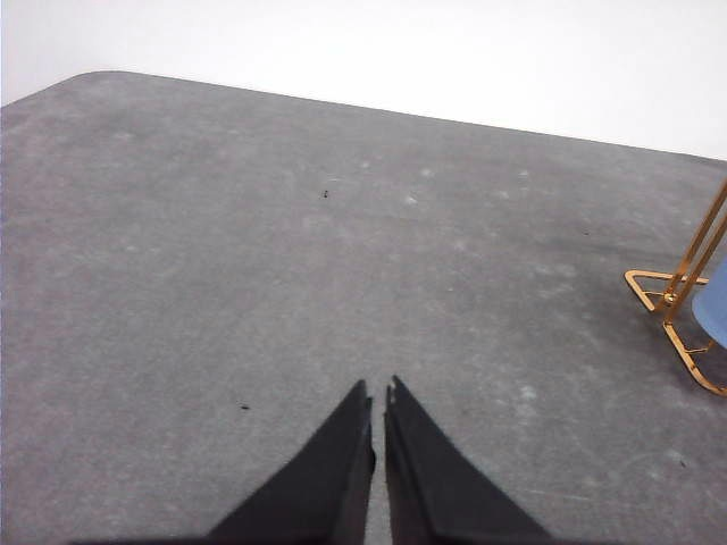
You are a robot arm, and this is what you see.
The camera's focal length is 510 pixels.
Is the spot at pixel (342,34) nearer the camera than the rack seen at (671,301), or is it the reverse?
Looks like the rack seen at (671,301).

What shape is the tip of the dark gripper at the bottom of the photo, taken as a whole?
It tapers upward into two narrow points side by side, like a split triangle.

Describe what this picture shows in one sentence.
A dark gripper points out over a mostly bare, mottled grey surface, with a copper-coloured wire stand and a blue object partly visible at the right edge and a plain white background behind.

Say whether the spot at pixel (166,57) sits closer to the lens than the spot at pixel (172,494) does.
Nope.

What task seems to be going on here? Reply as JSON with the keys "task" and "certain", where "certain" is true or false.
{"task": "possibly placing a cup on a rack or taking one off it", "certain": false}

